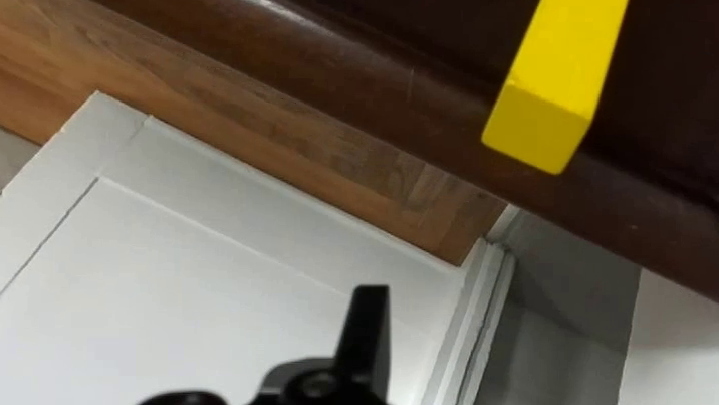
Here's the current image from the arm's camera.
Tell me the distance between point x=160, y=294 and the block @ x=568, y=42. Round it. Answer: It comes to 1.3 m.
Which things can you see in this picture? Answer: A yellow block on a dark brown surface, a white panelled door, a wood-look surface, and part of a black gripper.
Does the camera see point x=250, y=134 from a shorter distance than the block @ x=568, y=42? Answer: No.
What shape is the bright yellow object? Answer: a long rectangular block
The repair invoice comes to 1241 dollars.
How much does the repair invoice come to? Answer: 1241 dollars
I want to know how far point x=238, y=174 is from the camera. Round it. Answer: Around 1.6 m.
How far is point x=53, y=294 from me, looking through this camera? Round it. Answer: About 1.4 m from the camera.
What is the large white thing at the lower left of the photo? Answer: a white panelled door
